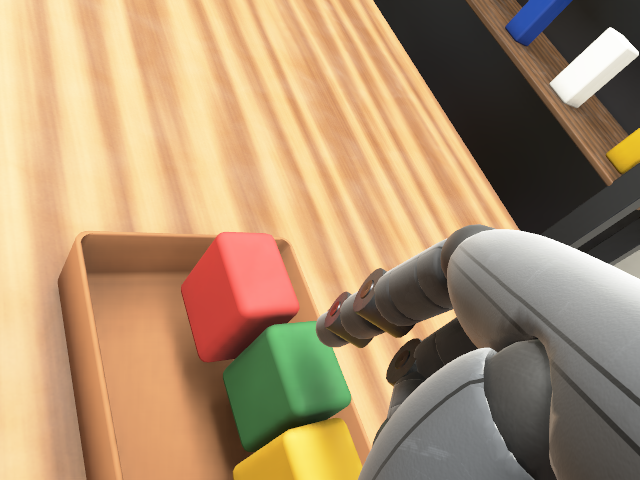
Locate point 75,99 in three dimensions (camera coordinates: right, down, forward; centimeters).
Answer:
(-18.1, -10.4, 39.1)

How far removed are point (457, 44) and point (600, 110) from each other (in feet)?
2.42

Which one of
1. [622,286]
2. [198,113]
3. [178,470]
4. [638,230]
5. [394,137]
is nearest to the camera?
[622,286]

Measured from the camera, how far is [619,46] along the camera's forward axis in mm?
1335

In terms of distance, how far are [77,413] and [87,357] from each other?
3.3 centimetres

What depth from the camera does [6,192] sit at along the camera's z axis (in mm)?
316

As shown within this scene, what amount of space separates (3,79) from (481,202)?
52.9 centimetres

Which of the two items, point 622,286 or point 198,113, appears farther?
point 198,113

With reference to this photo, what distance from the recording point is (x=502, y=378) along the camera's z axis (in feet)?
0.27

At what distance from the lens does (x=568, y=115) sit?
140.3cm

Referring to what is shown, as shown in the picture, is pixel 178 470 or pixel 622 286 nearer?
pixel 622 286

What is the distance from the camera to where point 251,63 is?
0.56m

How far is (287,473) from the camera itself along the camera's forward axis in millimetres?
209

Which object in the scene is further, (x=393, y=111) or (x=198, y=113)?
(x=393, y=111)

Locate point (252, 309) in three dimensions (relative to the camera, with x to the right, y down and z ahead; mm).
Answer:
(-31, 31, 238)

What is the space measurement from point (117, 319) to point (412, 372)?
0.662 ft

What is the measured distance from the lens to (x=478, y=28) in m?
2.12

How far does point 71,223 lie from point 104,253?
0.160ft

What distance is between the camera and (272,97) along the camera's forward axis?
21.41 inches

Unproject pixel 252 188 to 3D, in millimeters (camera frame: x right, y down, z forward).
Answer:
(-57, -43, 443)

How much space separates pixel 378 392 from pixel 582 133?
1.24m

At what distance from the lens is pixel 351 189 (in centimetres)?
52.5

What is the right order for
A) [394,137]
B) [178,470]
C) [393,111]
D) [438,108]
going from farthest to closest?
[438,108], [393,111], [394,137], [178,470]
